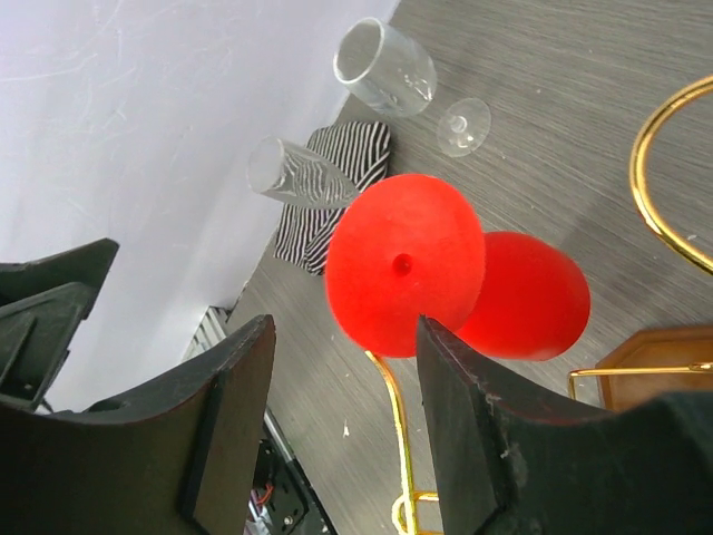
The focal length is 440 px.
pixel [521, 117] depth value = 0.450 m
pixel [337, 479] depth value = 0.554 m
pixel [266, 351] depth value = 0.136 m
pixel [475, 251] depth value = 0.164 m
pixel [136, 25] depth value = 0.507 m
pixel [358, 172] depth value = 0.566 m
